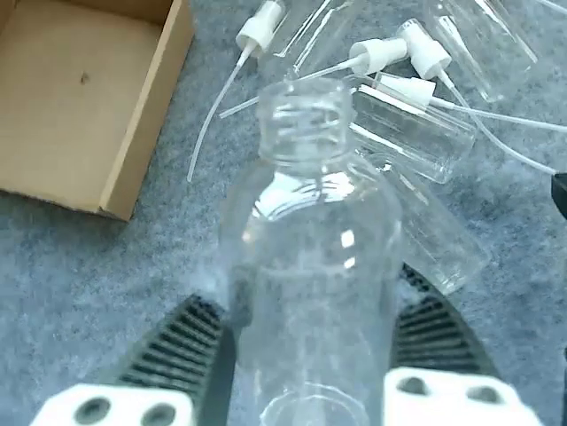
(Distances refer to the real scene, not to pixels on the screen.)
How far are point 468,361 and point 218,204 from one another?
0.218m

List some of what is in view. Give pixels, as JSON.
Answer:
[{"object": "clear open-necked bottle", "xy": [306, 223]}]

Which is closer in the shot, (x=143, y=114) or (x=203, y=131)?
(x=143, y=114)

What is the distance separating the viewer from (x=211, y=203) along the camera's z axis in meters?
0.282

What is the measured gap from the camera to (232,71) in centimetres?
29.7

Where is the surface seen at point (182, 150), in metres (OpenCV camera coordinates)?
(-0.073, -0.044, 0.289)

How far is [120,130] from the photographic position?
293mm

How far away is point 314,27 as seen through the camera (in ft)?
0.985

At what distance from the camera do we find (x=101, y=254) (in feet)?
0.918

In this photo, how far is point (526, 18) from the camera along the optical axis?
295 mm

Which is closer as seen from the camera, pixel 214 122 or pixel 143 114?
pixel 143 114

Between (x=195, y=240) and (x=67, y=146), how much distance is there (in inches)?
4.64

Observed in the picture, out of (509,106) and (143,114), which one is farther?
(509,106)

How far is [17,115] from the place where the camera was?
298 mm

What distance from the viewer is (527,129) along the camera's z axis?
28.1 cm

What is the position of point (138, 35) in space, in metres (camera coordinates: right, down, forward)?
(-0.109, -0.133, 0.303)

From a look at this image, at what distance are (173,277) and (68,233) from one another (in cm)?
8.2

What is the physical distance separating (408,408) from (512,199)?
24.7 centimetres
